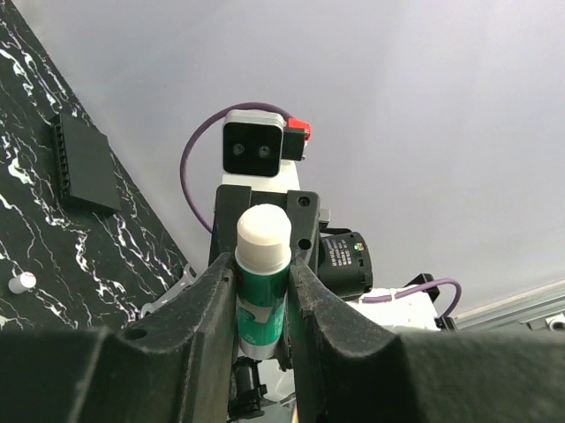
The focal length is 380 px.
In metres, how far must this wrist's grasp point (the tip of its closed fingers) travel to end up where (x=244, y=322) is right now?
0.025

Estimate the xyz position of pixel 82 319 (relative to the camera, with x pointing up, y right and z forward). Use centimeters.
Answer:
(-14.7, -27.2, 50.3)

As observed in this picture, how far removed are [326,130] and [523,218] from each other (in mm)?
423

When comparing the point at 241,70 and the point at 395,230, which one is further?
the point at 395,230

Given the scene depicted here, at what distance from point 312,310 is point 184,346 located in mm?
36

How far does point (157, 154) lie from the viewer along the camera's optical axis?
770 mm

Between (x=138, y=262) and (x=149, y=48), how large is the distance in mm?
395

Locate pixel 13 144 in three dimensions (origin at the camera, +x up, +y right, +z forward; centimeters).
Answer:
(9.6, -38.2, 52.2)

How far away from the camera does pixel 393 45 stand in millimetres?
648

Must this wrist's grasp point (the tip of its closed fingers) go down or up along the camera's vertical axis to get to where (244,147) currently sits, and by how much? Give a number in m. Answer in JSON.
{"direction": "up", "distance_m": 0.064}

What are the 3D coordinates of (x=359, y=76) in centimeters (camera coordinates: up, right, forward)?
(23.9, 13.6, 68.1)

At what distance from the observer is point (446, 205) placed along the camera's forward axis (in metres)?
0.759

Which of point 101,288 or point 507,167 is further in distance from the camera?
point 507,167

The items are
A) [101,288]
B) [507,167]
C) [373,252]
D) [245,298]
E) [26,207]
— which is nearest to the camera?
[245,298]

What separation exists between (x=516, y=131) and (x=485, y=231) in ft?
0.659

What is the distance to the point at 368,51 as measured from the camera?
26.00 inches

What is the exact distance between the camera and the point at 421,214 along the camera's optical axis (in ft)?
2.530

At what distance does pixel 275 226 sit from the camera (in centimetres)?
12.1

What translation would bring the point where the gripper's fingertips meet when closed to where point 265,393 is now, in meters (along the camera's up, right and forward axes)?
(-0.254, -0.017, 0.418)

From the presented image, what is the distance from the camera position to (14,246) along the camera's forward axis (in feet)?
1.500

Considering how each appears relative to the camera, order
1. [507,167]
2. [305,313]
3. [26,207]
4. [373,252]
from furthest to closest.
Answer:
[373,252] → [507,167] → [26,207] → [305,313]

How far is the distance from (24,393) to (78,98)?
81.0 centimetres

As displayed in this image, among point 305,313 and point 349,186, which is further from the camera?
point 349,186

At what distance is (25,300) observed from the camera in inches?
17.27

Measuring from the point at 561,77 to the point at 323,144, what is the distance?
0.405 m

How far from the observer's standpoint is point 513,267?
803mm

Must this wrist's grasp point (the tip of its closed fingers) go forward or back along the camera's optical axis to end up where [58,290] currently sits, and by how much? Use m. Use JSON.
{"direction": "forward", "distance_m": 0.338}
